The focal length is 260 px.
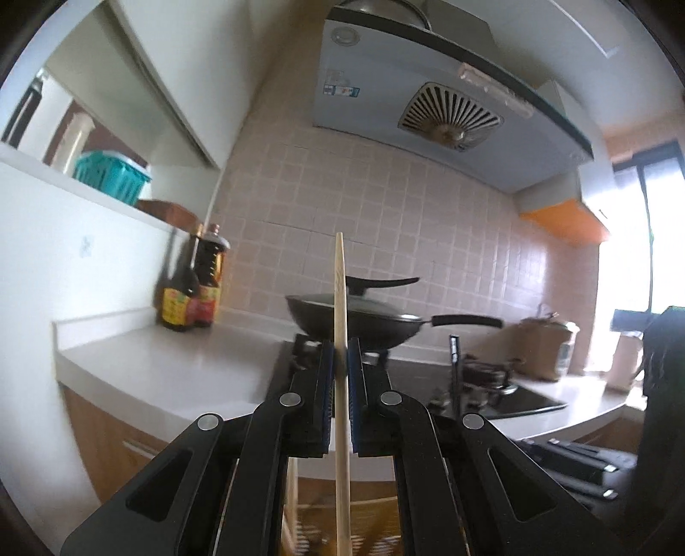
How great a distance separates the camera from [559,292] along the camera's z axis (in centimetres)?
102.4

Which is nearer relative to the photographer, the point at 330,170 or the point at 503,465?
the point at 503,465

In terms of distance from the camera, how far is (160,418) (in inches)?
9.03

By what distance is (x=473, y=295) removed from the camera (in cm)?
93.8

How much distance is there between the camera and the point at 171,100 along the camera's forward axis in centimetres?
37.2

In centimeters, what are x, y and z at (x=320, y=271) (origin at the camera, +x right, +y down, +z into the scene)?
(-7.2, -4.0, 85.4)

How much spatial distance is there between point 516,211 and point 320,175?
0.883m

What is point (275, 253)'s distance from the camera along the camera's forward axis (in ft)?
2.730

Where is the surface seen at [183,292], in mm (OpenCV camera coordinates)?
(-380, 21, 548)

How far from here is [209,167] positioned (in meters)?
0.760

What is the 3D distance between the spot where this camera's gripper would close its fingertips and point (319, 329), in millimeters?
377

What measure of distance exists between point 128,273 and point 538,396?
1.041 m

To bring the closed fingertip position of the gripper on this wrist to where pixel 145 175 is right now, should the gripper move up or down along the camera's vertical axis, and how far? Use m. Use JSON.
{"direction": "up", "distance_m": 0.288}

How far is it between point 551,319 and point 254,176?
1.226m

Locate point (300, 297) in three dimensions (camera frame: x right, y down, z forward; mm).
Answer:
(-83, 28, 519)

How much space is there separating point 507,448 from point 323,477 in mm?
278

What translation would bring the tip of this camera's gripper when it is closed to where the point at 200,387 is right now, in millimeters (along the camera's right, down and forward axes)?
(-208, 117, 194)

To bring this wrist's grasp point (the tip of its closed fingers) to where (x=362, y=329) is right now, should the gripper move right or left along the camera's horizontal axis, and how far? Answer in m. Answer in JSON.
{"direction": "right", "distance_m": 0.037}

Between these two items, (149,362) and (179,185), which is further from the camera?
(179,185)

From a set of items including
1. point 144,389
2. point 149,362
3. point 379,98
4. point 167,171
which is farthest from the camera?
point 167,171

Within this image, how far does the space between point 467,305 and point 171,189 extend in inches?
46.41

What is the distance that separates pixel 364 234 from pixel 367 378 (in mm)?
812

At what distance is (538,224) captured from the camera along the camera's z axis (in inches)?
39.14

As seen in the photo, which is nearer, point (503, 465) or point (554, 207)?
point (503, 465)

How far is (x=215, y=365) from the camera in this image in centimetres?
42.7

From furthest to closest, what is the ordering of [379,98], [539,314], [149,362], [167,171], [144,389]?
[539,314] → [167,171] → [379,98] → [149,362] → [144,389]

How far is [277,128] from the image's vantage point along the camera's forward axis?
2.724ft
